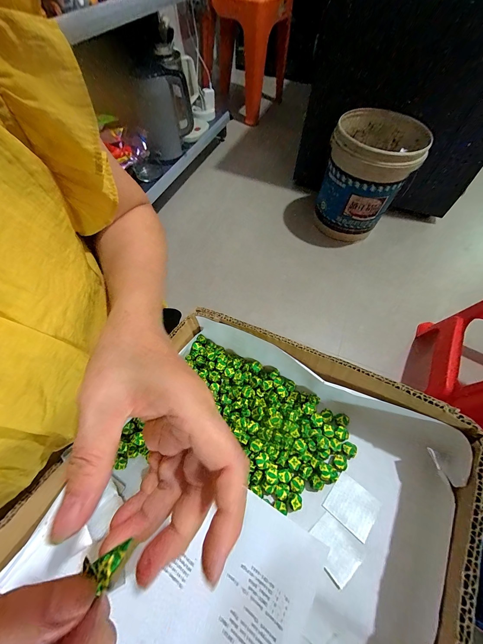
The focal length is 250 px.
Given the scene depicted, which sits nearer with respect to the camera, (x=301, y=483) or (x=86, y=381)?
(x=86, y=381)

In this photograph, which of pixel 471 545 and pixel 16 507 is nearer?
pixel 471 545

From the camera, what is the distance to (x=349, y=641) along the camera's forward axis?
0.168 m

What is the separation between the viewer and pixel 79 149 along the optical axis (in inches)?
5.80

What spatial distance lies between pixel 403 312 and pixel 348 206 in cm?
38.2

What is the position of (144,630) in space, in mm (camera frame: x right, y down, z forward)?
(-72, 228, 183)

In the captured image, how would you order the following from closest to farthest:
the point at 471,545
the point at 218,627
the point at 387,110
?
the point at 471,545, the point at 218,627, the point at 387,110

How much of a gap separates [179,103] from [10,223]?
40.81 inches

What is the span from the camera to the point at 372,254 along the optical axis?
0.900 m

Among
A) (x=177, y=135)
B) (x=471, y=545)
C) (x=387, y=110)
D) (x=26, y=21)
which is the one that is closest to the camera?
(x=26, y=21)

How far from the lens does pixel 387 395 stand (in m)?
0.211

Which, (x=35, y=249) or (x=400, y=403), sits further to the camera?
(x=400, y=403)

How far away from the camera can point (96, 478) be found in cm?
11.3

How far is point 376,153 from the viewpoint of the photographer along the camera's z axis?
651mm

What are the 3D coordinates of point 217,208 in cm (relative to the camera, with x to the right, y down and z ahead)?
(-10.0, -48.3, 105.7)

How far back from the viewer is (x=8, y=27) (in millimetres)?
117

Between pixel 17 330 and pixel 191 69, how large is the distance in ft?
4.638

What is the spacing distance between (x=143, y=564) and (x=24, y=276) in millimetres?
160

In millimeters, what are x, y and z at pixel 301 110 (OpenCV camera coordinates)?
(226, -793, 930)

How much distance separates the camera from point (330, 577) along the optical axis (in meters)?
0.184

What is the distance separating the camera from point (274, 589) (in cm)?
18.1

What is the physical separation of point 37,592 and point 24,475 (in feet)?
0.323

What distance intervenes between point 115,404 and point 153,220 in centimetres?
22.5
